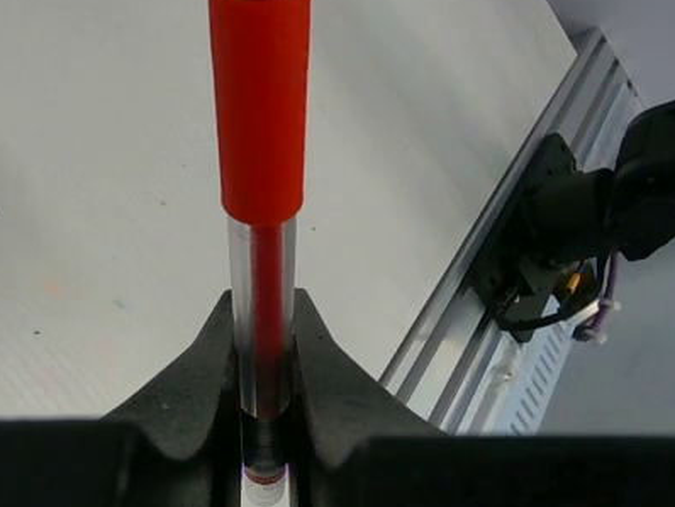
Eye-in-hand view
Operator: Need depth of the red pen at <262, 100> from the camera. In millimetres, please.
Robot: 69 millimetres
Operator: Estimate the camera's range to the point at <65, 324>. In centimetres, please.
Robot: 27.6 centimetres
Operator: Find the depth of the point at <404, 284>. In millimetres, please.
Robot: 431 millimetres
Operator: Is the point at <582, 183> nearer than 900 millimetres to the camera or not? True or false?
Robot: true
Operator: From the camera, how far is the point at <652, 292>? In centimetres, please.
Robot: 67.1 centimetres
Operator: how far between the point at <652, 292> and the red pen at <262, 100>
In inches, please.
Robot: 26.7 inches
